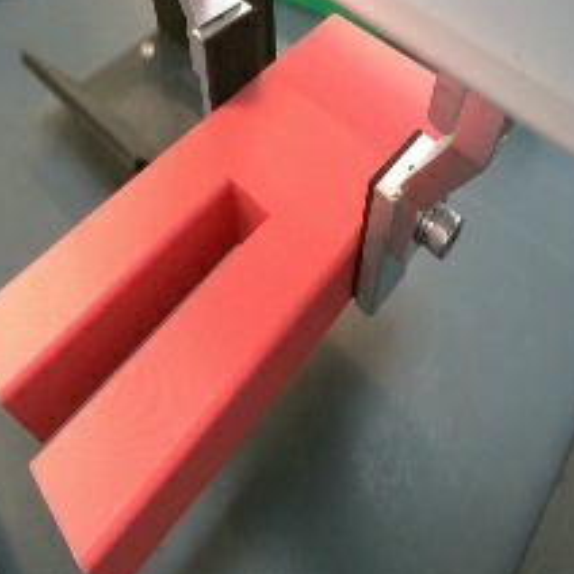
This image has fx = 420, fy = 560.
Q: Roughly how much farther back than point (312, 318) is point (477, 437)?
1) 2.0 inches
2) 4.3 inches
A: 1
Q: i need the depth for point (131, 123)
1) 10.6 inches
2) 6.7 inches
3) 26.1 inches
4) 16.6 inches
A: 1
Q: What is the distance between the camera and point (223, 564)?
1) 12.2 inches
2) 6.1 inches
A: 2
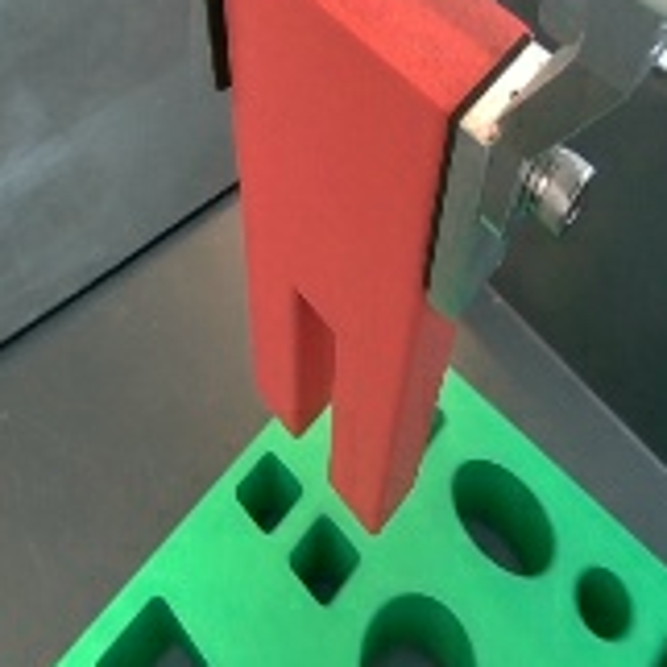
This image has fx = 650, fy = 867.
Q: i need the depth for point (325, 263)
1) 10.6 inches
2) 6.4 inches
3) 3.9 inches
4) 2.3 inches
A: 2
Q: What is the distance between the camera and point (217, 453)?
1) 48.4 inches
2) 27.6 inches
3) 15.8 inches
A: 3
